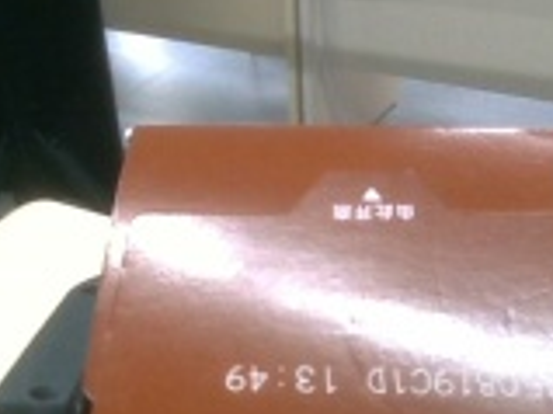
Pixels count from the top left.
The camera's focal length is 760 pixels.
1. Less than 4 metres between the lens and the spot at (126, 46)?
Yes
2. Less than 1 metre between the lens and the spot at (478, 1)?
No
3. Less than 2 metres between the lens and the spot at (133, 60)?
No
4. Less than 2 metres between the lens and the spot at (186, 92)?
No
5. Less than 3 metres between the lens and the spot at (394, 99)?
Yes
